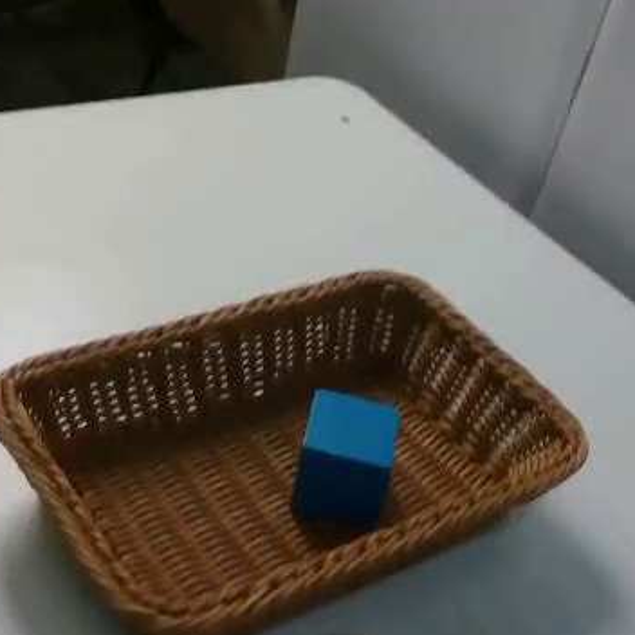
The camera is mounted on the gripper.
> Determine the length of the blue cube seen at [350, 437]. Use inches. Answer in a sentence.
Lengthwise, the blue cube seen at [350, 437] comes in at around 2.8 inches.
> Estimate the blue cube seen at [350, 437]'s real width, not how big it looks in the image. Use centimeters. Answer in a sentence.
The blue cube seen at [350, 437] measures 4.8 centimeters across.
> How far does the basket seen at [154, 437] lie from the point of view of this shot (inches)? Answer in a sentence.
Relative to the camera, the basket seen at [154, 437] sits at a depth of 25.5 inches.
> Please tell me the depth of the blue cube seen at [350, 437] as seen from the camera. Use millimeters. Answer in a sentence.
In this image, the depth of the blue cube seen at [350, 437] is roughly 597 millimeters.
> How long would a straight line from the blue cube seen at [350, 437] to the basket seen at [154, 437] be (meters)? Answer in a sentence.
Between the blue cube seen at [350, 437] and the basket seen at [154, 437], the distance is 0.124 meters.
